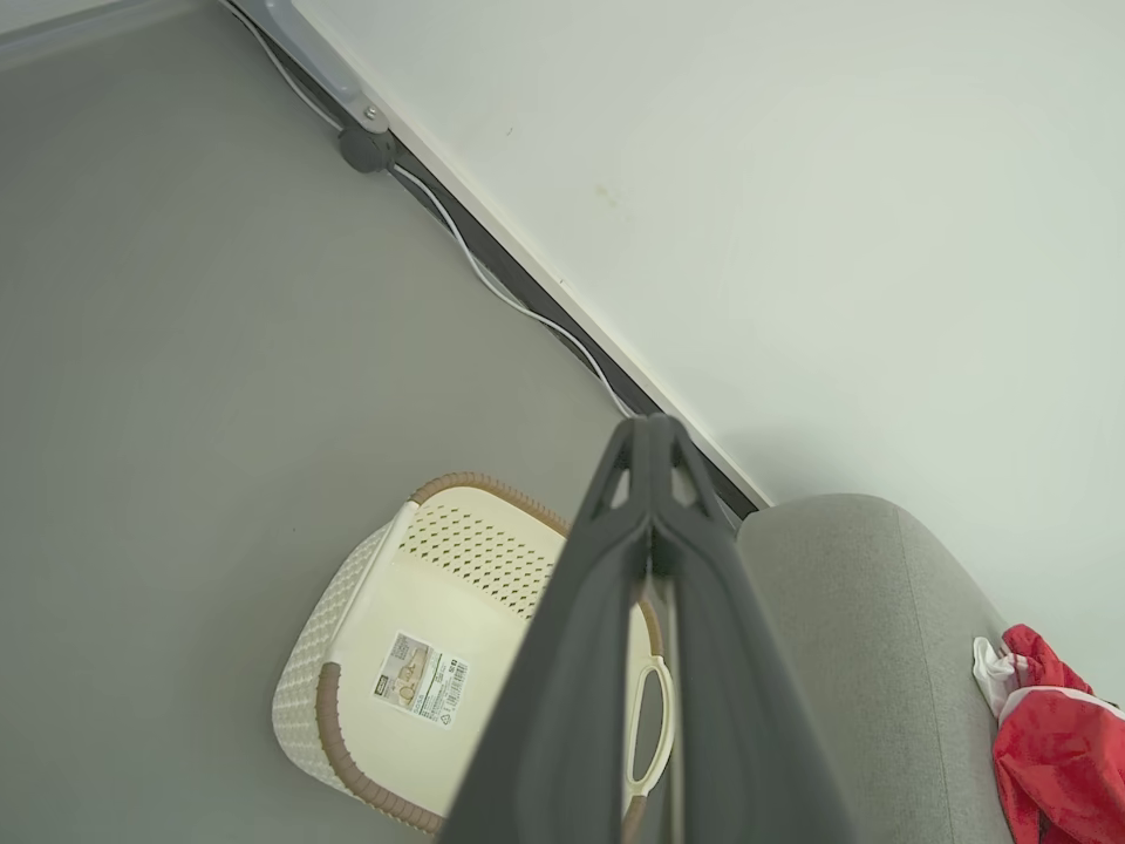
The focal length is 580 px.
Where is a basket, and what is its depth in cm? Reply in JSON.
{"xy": [413, 634], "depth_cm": 46.5}
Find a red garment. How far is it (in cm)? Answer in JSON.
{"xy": [1090, 783], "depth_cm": 43.3}
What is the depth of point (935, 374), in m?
0.672
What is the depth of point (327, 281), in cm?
51.4
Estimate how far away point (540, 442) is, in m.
0.649
